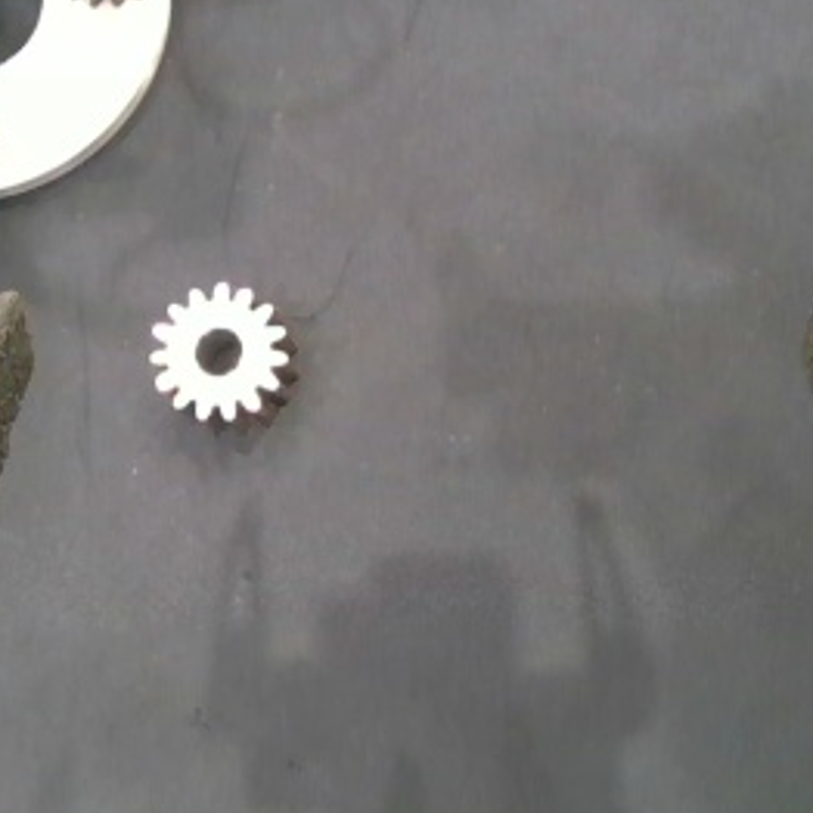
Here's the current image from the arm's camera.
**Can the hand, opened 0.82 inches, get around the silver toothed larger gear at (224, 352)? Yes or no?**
no

